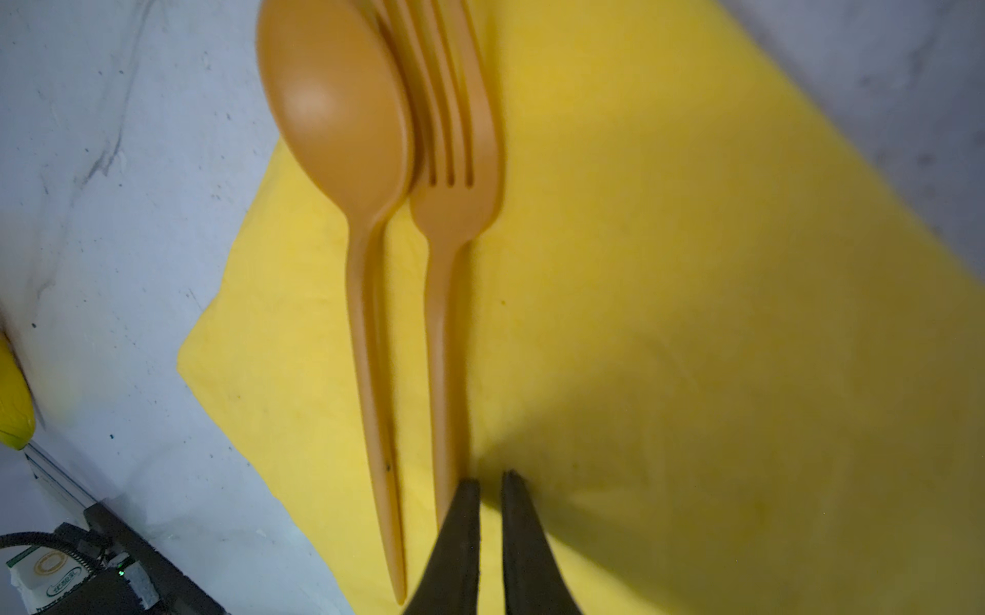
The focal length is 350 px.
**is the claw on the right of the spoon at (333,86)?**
yep

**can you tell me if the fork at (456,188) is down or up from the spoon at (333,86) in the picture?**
down

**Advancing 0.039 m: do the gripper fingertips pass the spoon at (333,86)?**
yep

